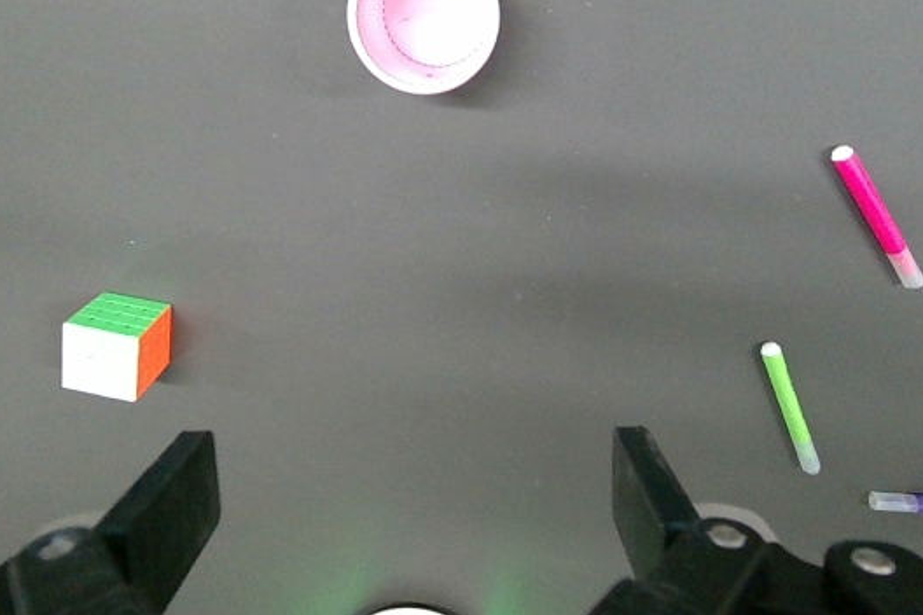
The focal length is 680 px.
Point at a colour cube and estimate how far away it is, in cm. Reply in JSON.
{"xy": [119, 343], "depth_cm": 52.6}
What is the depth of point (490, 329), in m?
0.567
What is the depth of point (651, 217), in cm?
52.8
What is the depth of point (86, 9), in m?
0.502
